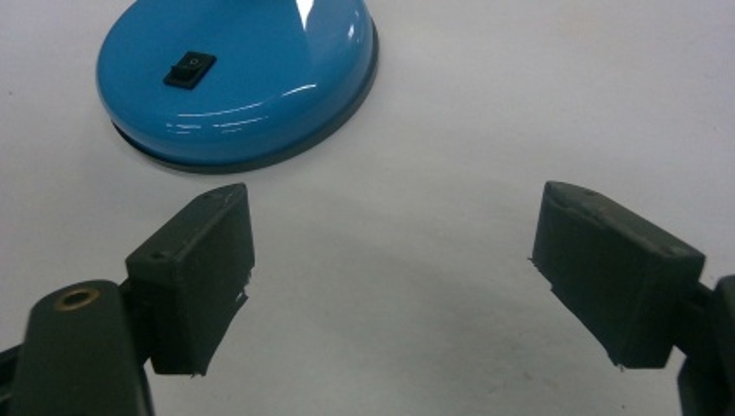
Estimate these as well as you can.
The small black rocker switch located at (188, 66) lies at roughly 6.6 inches from the camera.
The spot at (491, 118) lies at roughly 6.8 inches from the camera.
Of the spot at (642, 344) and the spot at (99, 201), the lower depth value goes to the spot at (642, 344).
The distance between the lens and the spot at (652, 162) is 6.1 inches.
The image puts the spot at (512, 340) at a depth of 5.0 inches.
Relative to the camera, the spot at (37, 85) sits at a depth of 8.4 inches.
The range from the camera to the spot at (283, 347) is 5.2 inches.
